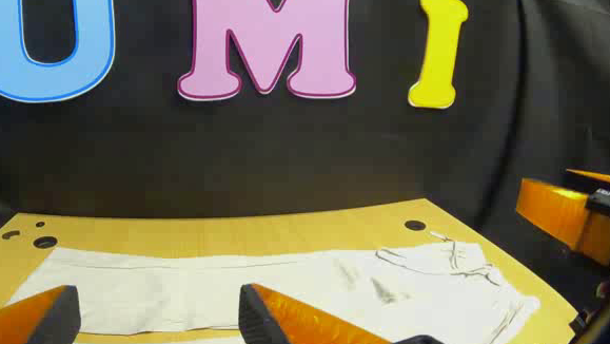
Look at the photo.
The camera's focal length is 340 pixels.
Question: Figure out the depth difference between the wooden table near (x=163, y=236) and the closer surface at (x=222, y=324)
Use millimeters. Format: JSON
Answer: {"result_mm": 217}

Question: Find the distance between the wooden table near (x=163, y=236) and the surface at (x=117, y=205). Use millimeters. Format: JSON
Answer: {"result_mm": 139}

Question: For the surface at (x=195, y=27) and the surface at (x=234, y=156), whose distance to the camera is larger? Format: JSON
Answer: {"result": "surface at (x=234, y=156)"}

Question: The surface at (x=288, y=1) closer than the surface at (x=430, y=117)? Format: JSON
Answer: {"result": true}

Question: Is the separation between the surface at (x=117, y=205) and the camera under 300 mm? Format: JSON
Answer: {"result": false}

